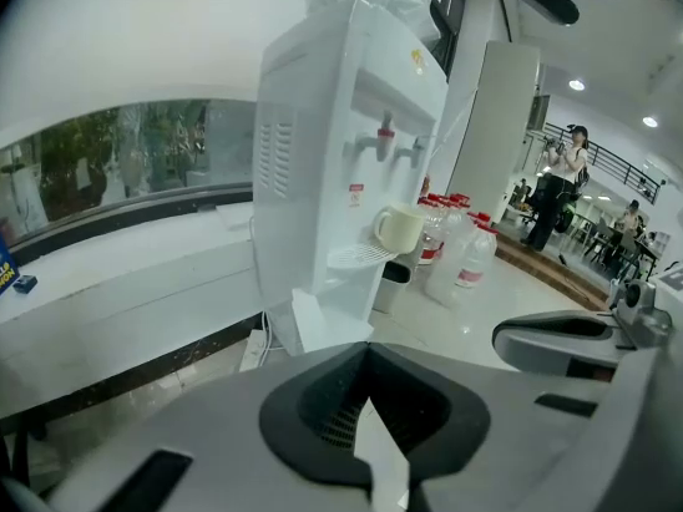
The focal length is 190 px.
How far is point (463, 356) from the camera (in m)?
0.704
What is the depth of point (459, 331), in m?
0.825
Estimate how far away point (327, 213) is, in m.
0.256
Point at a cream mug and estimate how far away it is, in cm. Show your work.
Position in the image: (399, 228)
Endpoints: (376, 219), (419, 238)
Size in the image = sqrt((419 - 376)^2 + (238 - 219)^2) = 47 px
True size ≈ 10.0 cm
Distance = focal length * true size / size in the image = 190 * 10.0 / 47 = 40.4 cm
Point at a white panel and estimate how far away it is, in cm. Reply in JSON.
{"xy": [313, 319], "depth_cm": 29.8}
